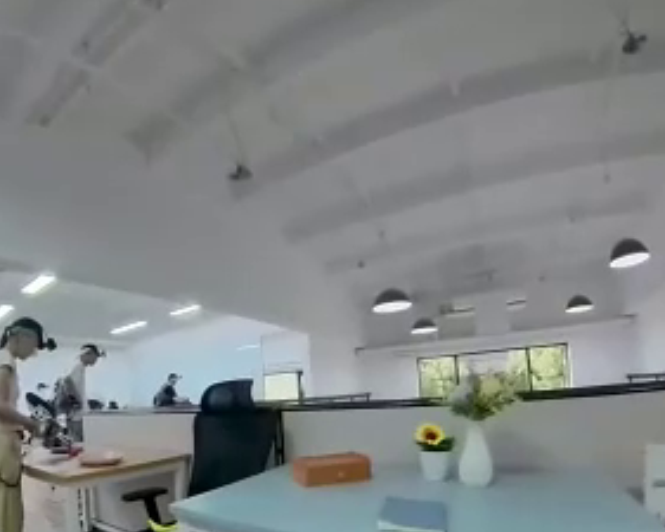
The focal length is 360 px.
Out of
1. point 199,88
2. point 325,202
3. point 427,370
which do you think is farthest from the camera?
point 427,370

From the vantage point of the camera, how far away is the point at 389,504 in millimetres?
803

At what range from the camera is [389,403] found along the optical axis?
4.732ft

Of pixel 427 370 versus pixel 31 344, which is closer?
pixel 31 344

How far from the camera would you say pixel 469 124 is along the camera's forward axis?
4.132 metres

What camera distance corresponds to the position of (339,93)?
11.651 ft

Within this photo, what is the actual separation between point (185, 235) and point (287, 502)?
10.947 ft

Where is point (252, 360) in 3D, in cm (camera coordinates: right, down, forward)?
(-140.8, 170.0, 632.6)

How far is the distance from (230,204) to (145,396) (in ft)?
11.206

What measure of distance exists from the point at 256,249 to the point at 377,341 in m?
3.602

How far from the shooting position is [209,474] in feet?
4.532

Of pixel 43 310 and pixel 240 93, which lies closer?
pixel 240 93

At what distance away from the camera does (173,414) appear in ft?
5.720

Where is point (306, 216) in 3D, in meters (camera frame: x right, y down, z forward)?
(-0.352, -0.706, 5.351)

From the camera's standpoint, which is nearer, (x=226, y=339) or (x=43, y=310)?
(x=43, y=310)

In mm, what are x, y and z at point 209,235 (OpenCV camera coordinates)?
(-1364, -397, 4042)

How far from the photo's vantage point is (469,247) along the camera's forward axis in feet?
20.301

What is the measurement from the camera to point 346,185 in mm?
4845

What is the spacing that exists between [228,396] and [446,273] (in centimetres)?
592.8

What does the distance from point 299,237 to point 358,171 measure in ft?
4.350

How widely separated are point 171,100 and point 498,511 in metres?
3.458

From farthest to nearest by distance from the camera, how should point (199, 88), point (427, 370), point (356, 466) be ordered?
1. point (427, 370)
2. point (199, 88)
3. point (356, 466)

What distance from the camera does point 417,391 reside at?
22.889 ft
